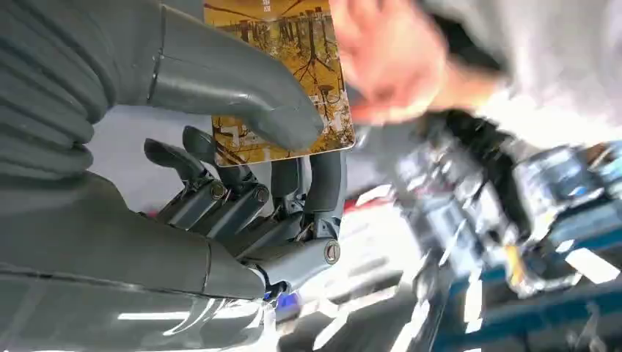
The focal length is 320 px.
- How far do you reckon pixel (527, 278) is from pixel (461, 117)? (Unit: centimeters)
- About 90.2 centimeters, straight-line.
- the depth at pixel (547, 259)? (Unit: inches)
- 65.1 inches from the camera.
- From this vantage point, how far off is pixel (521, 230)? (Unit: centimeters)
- 155.5 centimeters, roughly.
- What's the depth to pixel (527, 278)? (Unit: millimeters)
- Pixel (527, 278) sits about 1620 millimeters away.
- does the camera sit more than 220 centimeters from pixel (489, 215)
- No
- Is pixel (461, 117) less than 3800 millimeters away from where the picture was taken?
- Yes
